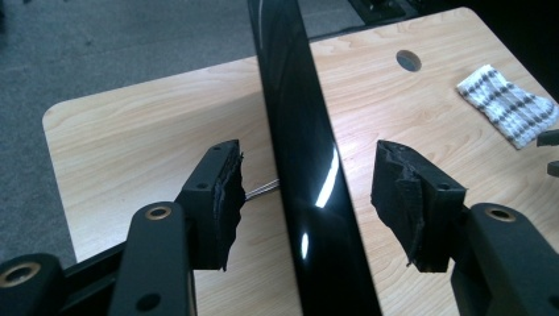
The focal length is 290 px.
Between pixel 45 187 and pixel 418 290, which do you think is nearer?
pixel 418 290

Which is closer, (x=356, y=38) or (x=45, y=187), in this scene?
(x=356, y=38)

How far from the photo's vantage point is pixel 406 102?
18.22 inches

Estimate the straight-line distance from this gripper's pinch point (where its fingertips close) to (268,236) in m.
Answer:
0.235

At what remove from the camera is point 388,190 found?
0.302 ft

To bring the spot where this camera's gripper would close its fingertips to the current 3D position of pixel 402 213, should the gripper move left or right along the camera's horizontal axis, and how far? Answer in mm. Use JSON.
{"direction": "right", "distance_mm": 26}

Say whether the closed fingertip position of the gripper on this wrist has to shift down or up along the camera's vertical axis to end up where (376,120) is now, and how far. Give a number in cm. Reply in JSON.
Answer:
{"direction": "up", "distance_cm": 6.5}

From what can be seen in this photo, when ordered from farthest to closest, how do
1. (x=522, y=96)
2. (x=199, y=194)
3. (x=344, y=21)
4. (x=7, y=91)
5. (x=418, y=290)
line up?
(x=344, y=21)
(x=7, y=91)
(x=522, y=96)
(x=418, y=290)
(x=199, y=194)

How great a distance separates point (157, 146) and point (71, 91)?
941 mm

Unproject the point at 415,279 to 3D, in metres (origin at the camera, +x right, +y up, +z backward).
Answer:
(0.166, -0.148, -0.346)

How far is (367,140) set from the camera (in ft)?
1.363

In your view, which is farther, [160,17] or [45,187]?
[160,17]

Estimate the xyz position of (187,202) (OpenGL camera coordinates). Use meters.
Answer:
(-0.024, -0.011, -0.074)

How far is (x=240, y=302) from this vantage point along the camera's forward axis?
29.9 cm

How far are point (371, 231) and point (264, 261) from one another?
0.140m

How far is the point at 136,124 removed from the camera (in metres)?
0.354

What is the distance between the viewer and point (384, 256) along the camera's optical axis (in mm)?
350

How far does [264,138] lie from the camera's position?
38.3 cm

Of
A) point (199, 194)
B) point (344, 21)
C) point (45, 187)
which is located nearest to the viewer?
point (199, 194)

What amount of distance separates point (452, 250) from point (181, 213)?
70mm

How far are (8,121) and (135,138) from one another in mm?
943

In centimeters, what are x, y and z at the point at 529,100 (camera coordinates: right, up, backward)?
(40.8, 9.4, -46.3)

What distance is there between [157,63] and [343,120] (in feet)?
3.256

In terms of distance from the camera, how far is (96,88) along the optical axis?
105.5cm

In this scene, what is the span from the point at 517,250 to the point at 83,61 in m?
1.362

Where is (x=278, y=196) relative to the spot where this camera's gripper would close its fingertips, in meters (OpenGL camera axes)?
(-0.010, -0.041, -0.241)

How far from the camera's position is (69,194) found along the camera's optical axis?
306 mm
